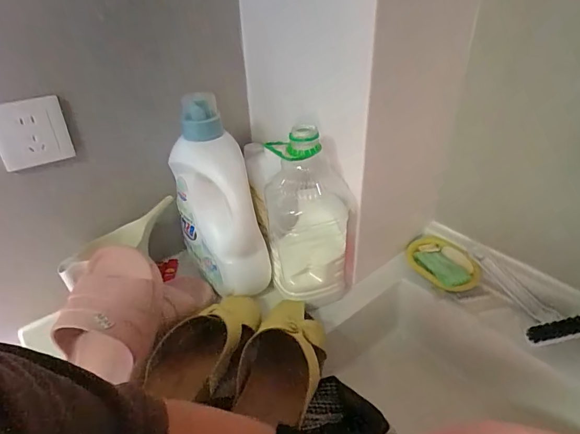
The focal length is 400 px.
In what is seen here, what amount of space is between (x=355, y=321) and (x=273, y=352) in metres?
0.20

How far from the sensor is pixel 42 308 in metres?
0.59

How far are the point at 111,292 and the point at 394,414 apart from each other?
51.7 cm

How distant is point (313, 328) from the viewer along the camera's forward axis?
567 millimetres

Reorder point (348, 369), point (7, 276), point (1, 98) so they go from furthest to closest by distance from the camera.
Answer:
point (348, 369)
point (7, 276)
point (1, 98)

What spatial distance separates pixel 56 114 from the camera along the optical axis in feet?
1.71

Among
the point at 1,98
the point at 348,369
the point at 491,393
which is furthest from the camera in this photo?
the point at 348,369

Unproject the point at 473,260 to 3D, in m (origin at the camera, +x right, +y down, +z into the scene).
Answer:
(0.321, 0.076, 0.697)

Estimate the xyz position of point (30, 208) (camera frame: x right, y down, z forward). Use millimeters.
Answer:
(-358, -11, 549)

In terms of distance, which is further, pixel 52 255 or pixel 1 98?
pixel 52 255

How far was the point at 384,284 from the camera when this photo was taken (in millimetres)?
694

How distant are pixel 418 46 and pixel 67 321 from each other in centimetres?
60.1

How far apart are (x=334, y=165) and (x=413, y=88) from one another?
259 millimetres

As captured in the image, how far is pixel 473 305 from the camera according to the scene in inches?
26.19

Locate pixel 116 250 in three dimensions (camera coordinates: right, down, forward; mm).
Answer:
(-237, 45, 545)

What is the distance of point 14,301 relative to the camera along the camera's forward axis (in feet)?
1.89

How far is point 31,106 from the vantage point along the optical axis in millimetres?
502

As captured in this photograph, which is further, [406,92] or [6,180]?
[406,92]

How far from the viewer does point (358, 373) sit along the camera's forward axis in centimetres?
71.7

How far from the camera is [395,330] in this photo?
2.298 ft

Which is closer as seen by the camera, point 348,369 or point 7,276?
point 7,276

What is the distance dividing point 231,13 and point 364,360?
59.9 centimetres

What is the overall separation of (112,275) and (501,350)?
1.962 ft
